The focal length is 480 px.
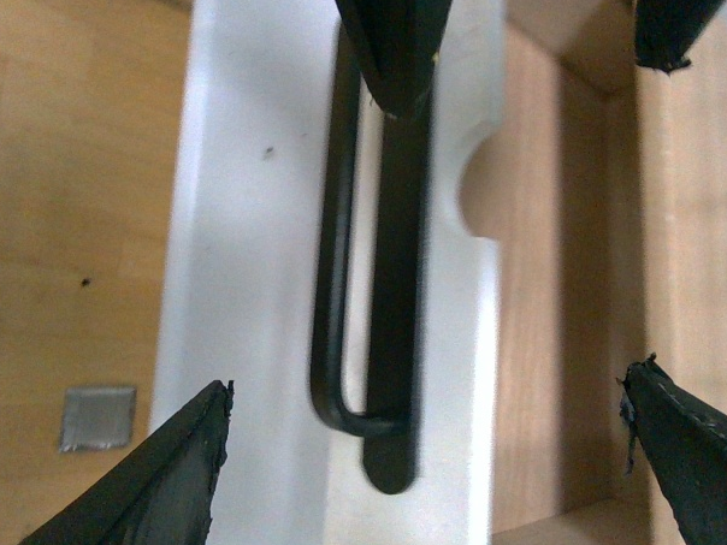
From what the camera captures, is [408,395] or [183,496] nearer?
[183,496]

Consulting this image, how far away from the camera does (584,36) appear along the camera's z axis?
0.31 m

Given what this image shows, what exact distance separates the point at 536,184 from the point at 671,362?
145 mm

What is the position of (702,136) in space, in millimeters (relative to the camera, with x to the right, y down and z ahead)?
(203, -81, 282)

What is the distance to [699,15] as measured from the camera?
0.307 ft

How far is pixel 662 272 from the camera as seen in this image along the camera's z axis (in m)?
0.22

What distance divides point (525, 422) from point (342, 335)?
0.17 metres

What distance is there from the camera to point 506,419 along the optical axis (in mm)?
270

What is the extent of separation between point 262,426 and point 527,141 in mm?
261

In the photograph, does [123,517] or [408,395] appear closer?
[123,517]

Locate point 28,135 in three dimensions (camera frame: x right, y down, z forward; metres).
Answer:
(-0.686, -0.281, 0.979)

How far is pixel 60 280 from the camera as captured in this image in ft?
3.21

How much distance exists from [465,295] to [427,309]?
0.048 ft

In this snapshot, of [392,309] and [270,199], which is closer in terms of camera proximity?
[392,309]

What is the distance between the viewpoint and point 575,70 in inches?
13.72

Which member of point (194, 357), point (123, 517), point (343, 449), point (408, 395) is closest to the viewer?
point (123, 517)

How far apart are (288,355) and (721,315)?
0.27m

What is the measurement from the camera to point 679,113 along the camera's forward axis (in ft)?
0.84

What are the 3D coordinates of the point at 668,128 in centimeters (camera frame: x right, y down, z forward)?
(15.7, -7.4, 24.3)

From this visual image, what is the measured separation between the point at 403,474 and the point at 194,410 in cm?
9.3

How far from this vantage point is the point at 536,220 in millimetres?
312

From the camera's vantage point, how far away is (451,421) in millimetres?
147

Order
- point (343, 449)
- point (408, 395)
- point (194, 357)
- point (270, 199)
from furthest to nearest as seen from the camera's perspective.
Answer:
point (270, 199) → point (194, 357) → point (343, 449) → point (408, 395)
